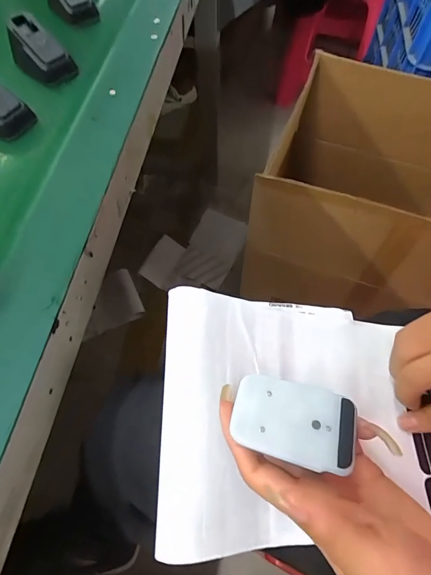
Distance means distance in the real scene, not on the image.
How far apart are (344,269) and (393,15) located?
2.051 ft

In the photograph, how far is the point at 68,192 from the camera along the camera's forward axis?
1.042 feet

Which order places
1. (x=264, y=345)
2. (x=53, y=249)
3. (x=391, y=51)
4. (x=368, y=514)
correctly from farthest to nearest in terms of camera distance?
(x=391, y=51) > (x=53, y=249) > (x=264, y=345) > (x=368, y=514)

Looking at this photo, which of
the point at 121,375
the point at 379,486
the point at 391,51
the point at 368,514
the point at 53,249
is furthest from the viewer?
the point at 121,375

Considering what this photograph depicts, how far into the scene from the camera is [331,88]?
70.3cm

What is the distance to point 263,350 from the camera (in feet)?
0.868

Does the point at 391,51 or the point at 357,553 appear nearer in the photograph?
the point at 357,553

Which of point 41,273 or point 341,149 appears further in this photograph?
point 341,149

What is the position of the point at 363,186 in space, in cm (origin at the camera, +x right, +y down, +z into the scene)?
(37.9, -25.9, 88.6)

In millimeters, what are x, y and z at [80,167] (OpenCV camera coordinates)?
(-125, -110, 324)

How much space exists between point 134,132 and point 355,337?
12.85 inches

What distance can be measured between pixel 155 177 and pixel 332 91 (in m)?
0.788

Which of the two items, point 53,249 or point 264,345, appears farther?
point 53,249

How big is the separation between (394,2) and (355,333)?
0.889 m

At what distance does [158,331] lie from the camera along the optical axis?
103.8cm

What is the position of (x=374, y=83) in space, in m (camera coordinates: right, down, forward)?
(0.304, -0.389, 0.669)

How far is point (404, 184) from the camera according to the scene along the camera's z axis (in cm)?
83.7

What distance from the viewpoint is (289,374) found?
10.42 inches

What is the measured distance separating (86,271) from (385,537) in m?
0.261

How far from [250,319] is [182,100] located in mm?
1508

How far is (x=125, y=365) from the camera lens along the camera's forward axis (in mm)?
1006

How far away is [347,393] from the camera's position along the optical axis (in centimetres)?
27.6

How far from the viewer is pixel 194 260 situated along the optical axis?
1169 mm
